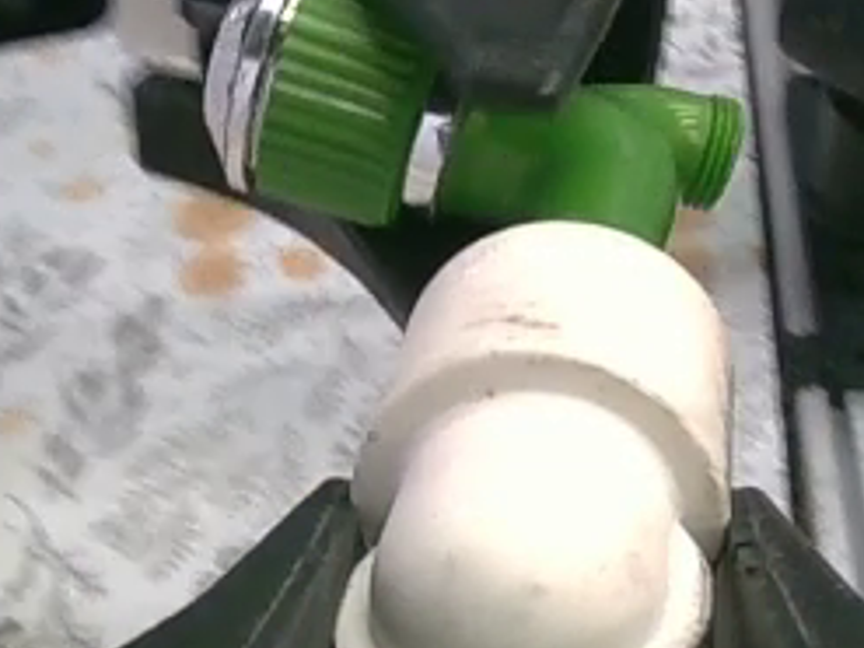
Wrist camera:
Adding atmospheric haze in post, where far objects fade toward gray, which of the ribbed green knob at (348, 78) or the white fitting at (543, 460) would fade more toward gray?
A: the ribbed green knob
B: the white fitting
A
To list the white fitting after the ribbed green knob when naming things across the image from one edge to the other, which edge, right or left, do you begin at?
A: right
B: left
B
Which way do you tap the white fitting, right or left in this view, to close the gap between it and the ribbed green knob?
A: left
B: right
A
